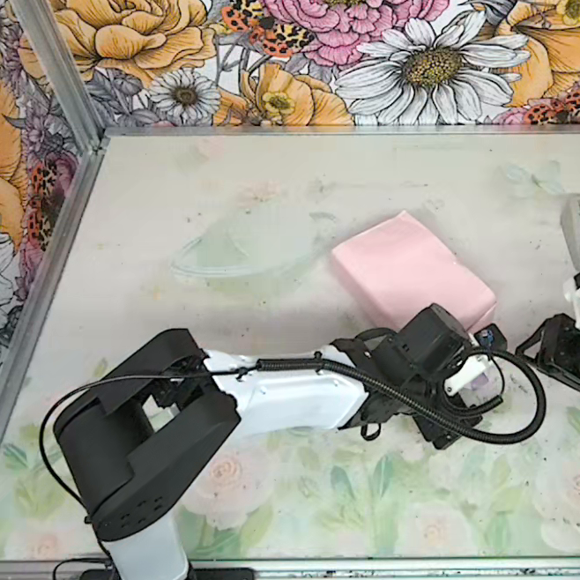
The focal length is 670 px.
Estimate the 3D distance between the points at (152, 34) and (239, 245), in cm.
39.2
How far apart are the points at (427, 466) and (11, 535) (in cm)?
50.8
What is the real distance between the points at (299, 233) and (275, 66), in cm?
30.4
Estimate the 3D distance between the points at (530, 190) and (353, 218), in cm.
31.1
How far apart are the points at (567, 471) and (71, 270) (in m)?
0.789
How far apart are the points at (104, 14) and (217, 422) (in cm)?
85.2
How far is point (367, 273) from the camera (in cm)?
95.8
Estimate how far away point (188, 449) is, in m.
0.458
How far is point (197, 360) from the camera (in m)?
0.511
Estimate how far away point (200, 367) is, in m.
0.511
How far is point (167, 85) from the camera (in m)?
1.218
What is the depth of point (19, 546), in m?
0.797
